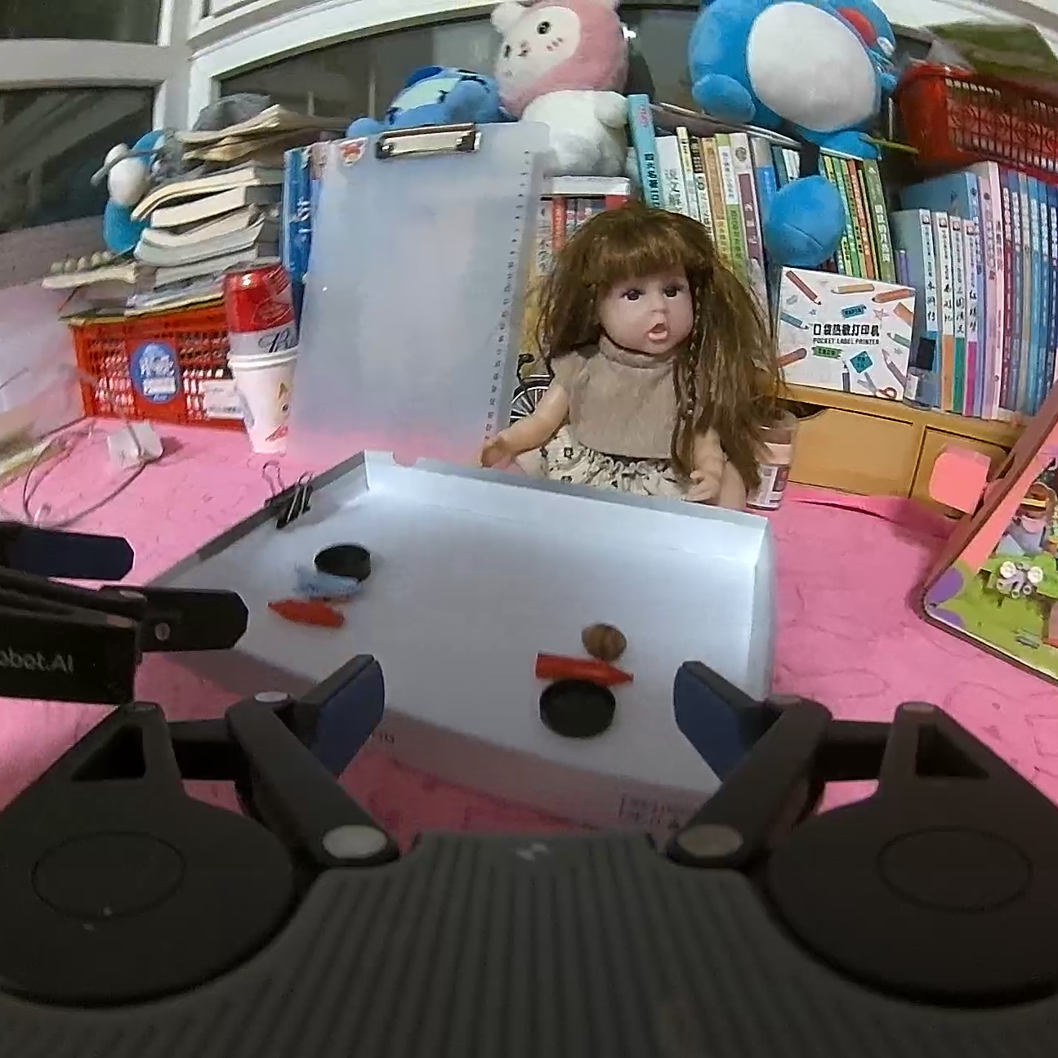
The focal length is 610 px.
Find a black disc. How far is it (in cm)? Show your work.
Location: (575, 706)
Edges: (539, 706), (614, 711)
Span in pixels = sqrt((614 - 539)**2 + (711 - 706)**2) = 75 px
True span ~ 3.3 cm
Distance = focal length * true span / span in pixels = 610 * 3.3 / 75 = 26.8 cm
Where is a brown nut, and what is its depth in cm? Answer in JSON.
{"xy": [603, 640], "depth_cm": 28.9}
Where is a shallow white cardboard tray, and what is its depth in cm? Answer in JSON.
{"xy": [493, 569], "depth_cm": 36.4}
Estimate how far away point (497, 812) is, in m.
0.213
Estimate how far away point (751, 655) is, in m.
0.287
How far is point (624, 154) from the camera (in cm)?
48.8
